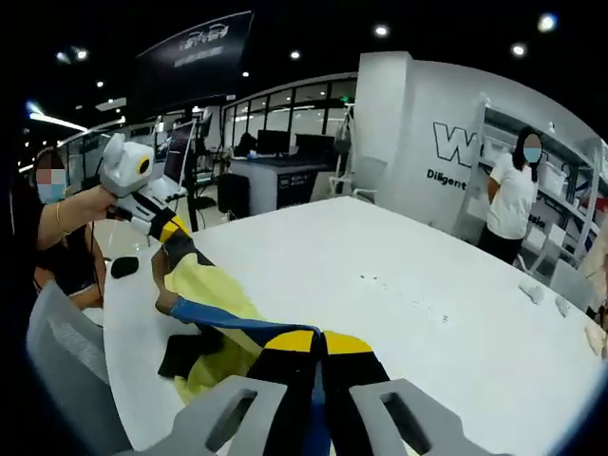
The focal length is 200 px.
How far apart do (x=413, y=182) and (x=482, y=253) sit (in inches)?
73.25

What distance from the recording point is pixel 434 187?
2126 mm

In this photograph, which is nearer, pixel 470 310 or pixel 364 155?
pixel 470 310

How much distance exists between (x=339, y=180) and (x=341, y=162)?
0.31m

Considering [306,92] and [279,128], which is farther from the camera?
[279,128]

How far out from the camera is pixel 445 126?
1.79 m

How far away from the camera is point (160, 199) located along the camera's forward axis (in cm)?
24.2

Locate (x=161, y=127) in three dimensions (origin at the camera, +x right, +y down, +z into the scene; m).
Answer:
(-4.160, -3.005, 3.636)

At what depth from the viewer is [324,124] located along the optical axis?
337.3 centimetres

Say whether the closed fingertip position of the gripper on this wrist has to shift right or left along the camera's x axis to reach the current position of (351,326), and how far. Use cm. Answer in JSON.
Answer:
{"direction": "right", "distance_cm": 5.5}

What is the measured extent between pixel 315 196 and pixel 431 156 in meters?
1.58

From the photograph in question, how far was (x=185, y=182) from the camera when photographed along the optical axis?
0.67m

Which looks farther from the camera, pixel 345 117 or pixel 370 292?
pixel 345 117

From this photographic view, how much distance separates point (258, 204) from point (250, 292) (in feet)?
7.01

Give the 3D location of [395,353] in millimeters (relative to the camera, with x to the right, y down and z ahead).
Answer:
(138, 199, 284)

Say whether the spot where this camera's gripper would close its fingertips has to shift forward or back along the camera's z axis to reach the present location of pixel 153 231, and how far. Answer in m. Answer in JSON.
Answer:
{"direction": "forward", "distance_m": 0.079}

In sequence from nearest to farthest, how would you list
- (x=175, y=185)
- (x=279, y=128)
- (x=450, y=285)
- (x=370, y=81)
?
(x=450, y=285)
(x=175, y=185)
(x=370, y=81)
(x=279, y=128)

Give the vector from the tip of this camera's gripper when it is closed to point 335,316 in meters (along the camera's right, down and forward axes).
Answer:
(0.028, 0.094, 0.231)

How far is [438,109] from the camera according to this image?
175.9 centimetres

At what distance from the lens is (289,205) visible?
2.38 m

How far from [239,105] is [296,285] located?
637.1cm

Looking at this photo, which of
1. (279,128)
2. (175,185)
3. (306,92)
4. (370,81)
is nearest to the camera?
(175,185)

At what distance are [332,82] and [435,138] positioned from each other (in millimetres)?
2314

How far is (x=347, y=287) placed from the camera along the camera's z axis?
43.8cm

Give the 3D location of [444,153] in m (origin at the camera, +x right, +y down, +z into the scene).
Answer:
(1.572, -1.033, 1.919)

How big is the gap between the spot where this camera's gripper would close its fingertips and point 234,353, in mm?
214

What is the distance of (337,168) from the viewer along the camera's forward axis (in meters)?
2.53
